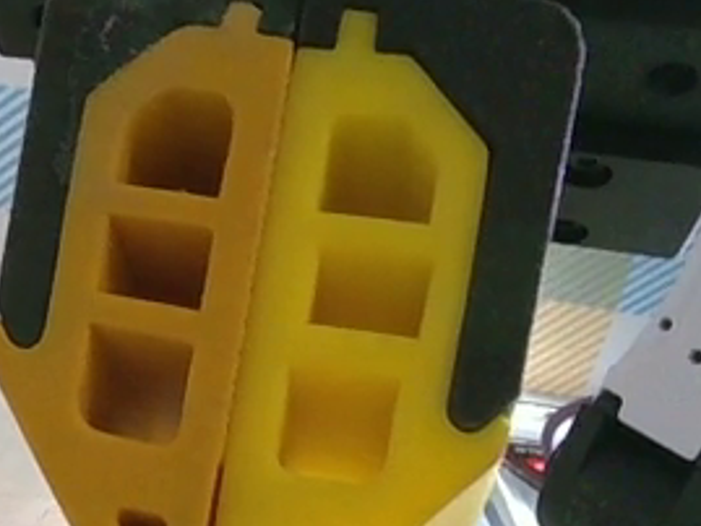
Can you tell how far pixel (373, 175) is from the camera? 100mm
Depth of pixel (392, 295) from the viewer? 96mm
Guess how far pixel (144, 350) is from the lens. 95mm
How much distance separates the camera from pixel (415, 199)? 98mm
